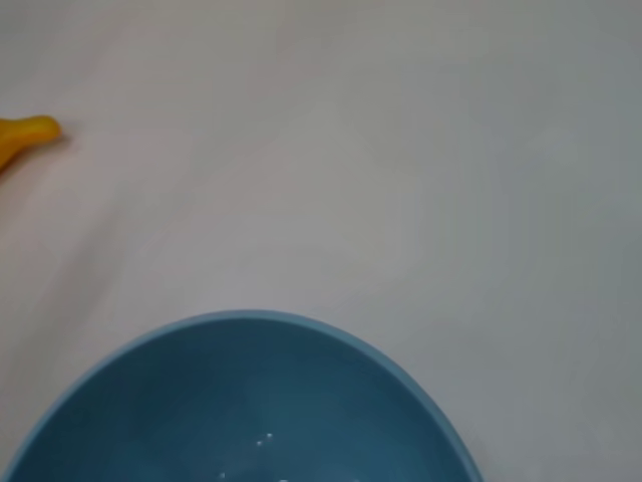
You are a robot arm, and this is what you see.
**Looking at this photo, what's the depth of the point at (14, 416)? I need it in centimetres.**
27.8 centimetres.

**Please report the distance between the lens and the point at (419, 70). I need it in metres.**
0.321 metres.

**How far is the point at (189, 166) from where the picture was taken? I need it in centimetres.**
32.4 centimetres.

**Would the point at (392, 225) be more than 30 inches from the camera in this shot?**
No.

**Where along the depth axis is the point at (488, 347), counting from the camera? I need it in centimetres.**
24.8 centimetres.

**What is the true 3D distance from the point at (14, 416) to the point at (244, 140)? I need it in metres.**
0.171 metres.

